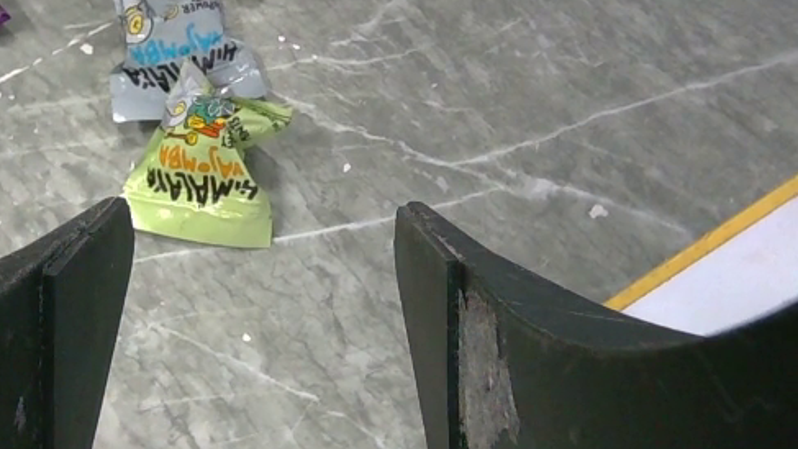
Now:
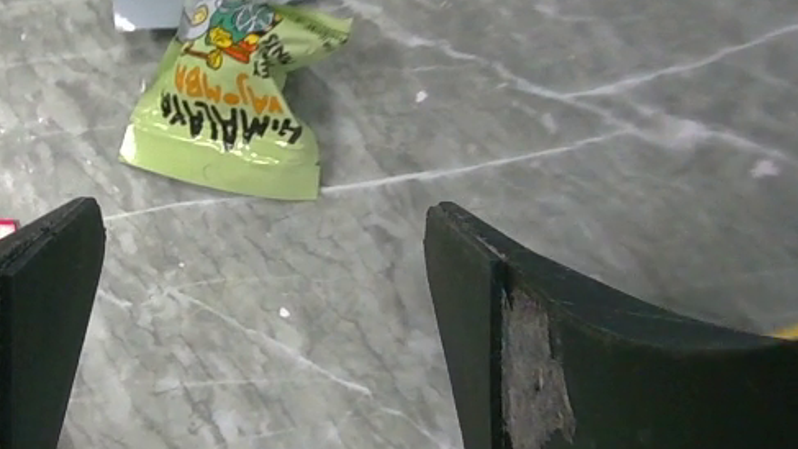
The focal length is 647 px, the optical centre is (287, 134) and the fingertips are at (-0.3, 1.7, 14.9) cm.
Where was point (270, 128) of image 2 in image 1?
[233, 188]
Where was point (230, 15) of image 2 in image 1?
[203, 106]
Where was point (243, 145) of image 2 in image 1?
[212, 204]
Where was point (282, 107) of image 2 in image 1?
[243, 170]
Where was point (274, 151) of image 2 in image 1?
[237, 207]
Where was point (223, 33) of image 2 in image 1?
[198, 119]
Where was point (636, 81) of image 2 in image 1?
[502, 152]
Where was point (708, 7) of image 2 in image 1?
[546, 100]
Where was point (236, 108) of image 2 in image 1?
[207, 175]
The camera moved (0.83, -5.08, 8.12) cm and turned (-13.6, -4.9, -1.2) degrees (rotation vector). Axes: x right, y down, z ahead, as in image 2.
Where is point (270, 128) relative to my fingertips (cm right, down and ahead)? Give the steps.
Match in image 1: (233, 188)
Lens distortion: small
Without the rotation = (233, 188) rotated by (13.6, 4.9, 1.2) degrees = (289, 33)
Disparity in y = 33 - 128 = -95 px
Pixels from centre = 33 - 134 = -101 px
Depth = (focal length * move down - pixels from centre * move ahead) / disparity = (647 * (-5.08) - (-101) * 8.12) / (-95) = (-3286.76 - (-820.12)) / (-95) = -2466.64 / (-95) = 26.0 cm
Right of the camera = (x - centre x) * depth / focal length = (270 - 287) * 26.0 / 647 = -0.7 cm
Down from the camera = (y - centre y) * depth / focal length = (128 - 134) * 26.0 / 647 = -0.2 cm
Offset = (right, down, depth) - fingertips = (-0.7, -0.2, 26.0) - (-0.3, 1.7, 14.9) = (-0.4, -1.9, 11.1) cm
If I closed now, would that point be between the fingertips? no
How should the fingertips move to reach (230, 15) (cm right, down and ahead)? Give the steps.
Match in image 1: (203, 106)
Lens distortion: small
Without the rotation = (203, 106) rotated by (13.6, 4.9, 1.2) degrees = (259, -53)
Disparity in y = -53 - 15 = -68 px
Pixels from centre = -53 - 134 = -187 px
Depth = (focal length * move down - pixels from centre * move ahead) / disparity = (647 * (-5.08) - (-187) * 8.12) / (-68) = (-3286.76 - (-1518.44)) / (-68) = -1768.32 / (-68) = 26.0 cm
Right of the camera = (x - centre x) * depth / focal length = (230 - 287) * 26.0 / 647 = -2.3 cm
Down from the camera = (y - centre y) * depth / focal length = (15 - 134) * 26.0 / 647 = -4.8 cm
Offset = (right, down, depth) - fingertips = (-2.3, -4.8, 26.0) - (-0.3, 1.7, 14.9) = (-2.0, -6.5, 11.1) cm
If I closed now, would that point be between the fingertips? no
